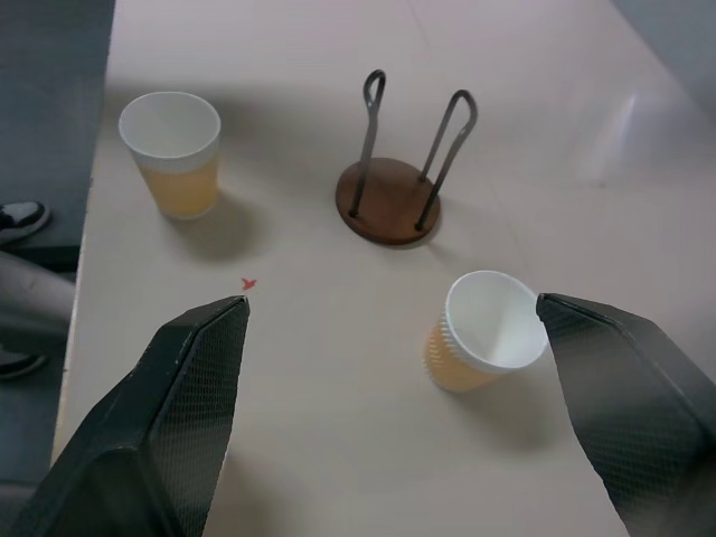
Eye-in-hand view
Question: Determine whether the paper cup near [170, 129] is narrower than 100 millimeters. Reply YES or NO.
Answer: YES

